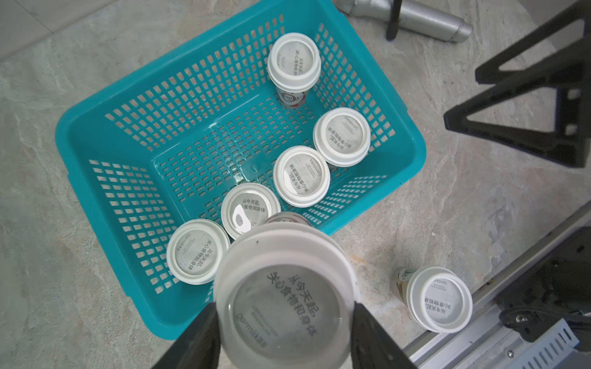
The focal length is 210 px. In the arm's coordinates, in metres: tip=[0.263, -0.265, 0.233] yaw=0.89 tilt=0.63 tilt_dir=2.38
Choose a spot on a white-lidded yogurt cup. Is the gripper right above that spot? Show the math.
White-lidded yogurt cup: at (285, 275)
Spot straight below the gripper: (288, 309)
Error right in the image: about -0.002 m
Error up in the image: about 0.017 m
Image right, in the arm's axes = (cos(yaw), sin(yaw)) = (cos(0.89), sin(0.89)) = (0.629, 0.777)
Image up, in the arm's axes = (-sin(yaw), cos(yaw)) = (-0.777, 0.629)
Move = error right * image right + error up * image up = -0.002 * (0.629, 0.777) + 0.017 * (-0.777, 0.629) = (-0.014, 0.009) m
Goal = tip + move = (0.263, -0.265) + (-0.014, 0.009) = (0.249, -0.256) m
Length of the move = sqrt((-0.014)^2 + 0.009^2) = 0.017 m
Lined up (within 0.02 m)? 0.017 < 0.02, so yes
